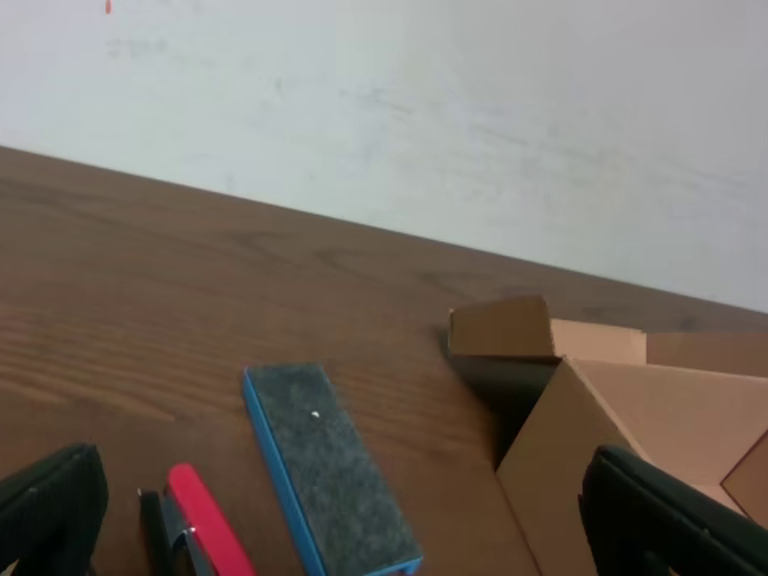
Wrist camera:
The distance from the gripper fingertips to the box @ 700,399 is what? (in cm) 32.4 cm
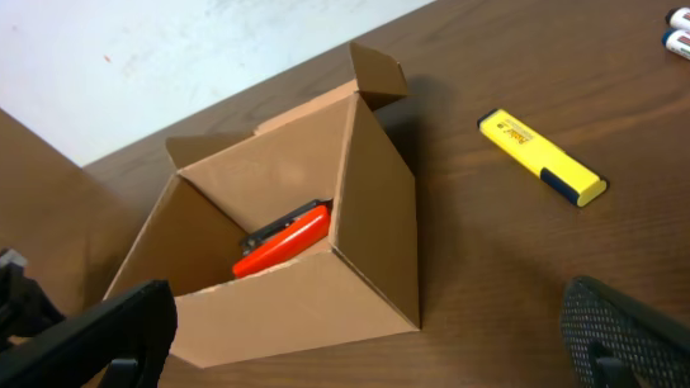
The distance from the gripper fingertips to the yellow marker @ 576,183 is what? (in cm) 20.3 cm
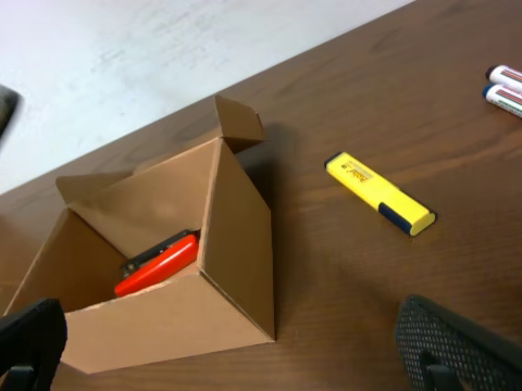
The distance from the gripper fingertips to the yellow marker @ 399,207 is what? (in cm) 20.9 cm
